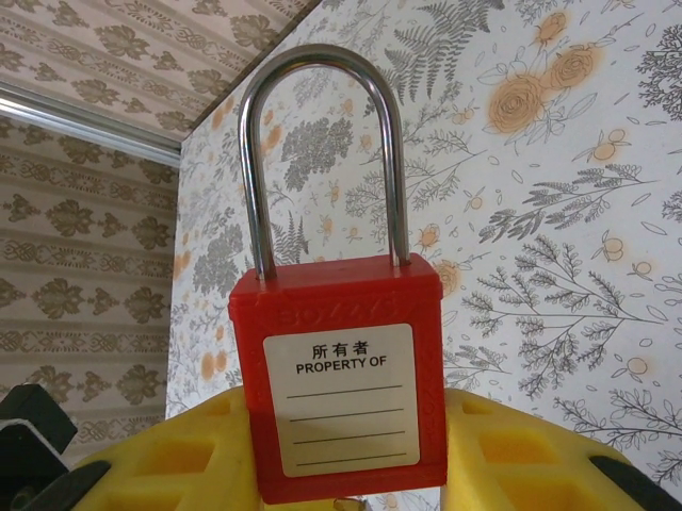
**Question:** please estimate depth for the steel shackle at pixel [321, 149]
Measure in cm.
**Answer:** 47.3

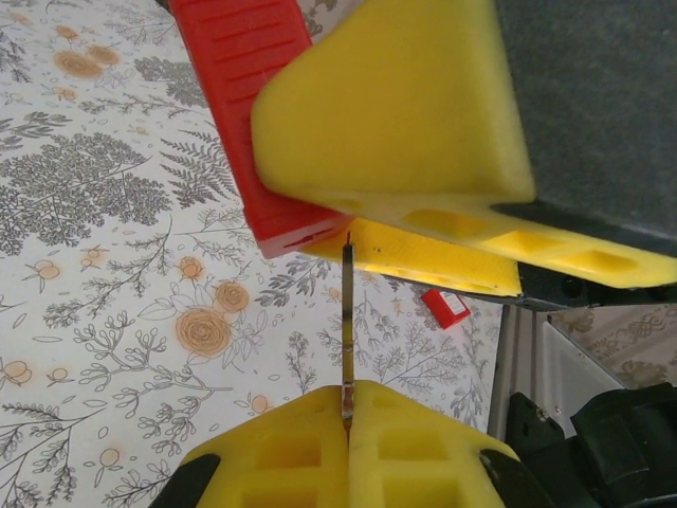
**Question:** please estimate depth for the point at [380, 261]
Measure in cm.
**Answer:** 10.1

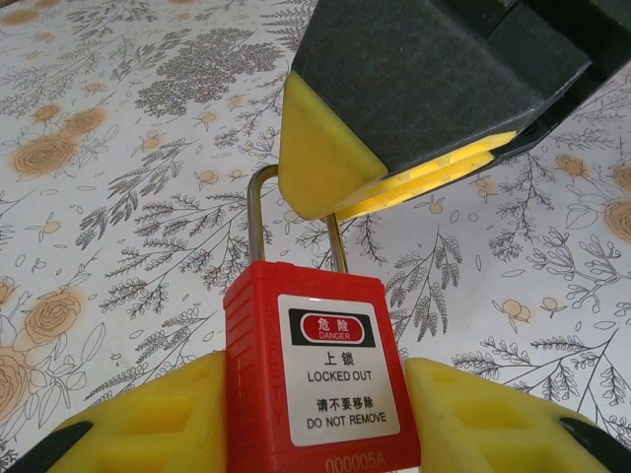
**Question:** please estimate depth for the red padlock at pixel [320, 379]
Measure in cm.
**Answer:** 8.0

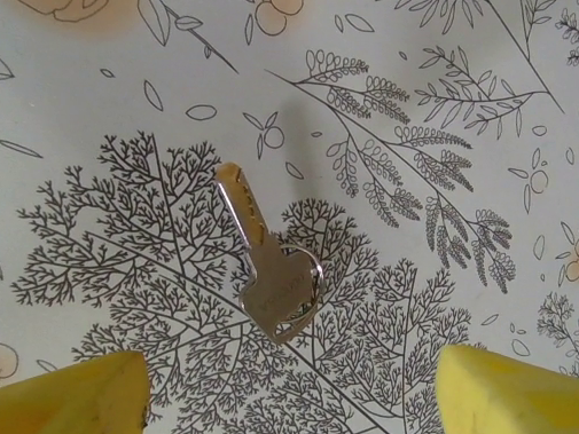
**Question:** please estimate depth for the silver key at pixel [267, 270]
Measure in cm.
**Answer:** 12.4

